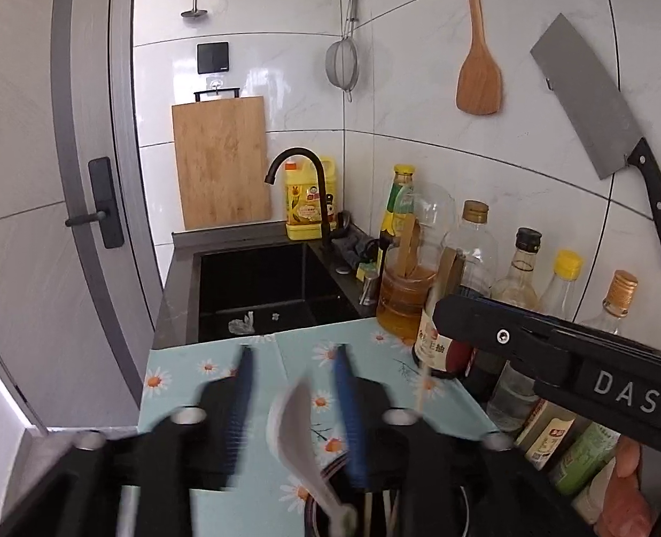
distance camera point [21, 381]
886 millimeters
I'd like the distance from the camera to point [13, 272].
741 millimeters
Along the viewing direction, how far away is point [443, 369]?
459 millimeters
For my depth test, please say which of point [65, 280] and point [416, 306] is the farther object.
point [65, 280]
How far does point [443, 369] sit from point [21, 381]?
1584 millimeters
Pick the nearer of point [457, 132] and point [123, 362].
point [457, 132]
